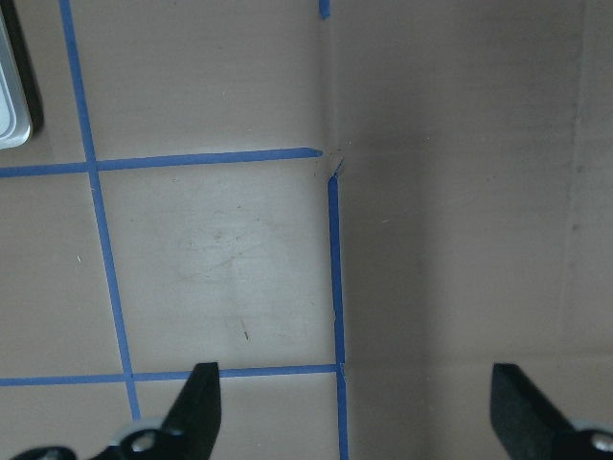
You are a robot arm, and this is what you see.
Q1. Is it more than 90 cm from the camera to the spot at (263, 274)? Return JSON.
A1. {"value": false}

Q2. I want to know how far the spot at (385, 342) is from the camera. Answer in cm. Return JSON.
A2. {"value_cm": 48.9}

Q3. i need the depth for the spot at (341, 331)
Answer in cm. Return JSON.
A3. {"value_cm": 48.5}

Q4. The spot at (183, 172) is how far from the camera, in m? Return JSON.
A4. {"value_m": 0.442}

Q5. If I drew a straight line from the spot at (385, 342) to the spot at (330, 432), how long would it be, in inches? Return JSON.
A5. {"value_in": 5.1}

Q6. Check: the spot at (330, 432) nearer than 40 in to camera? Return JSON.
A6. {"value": true}

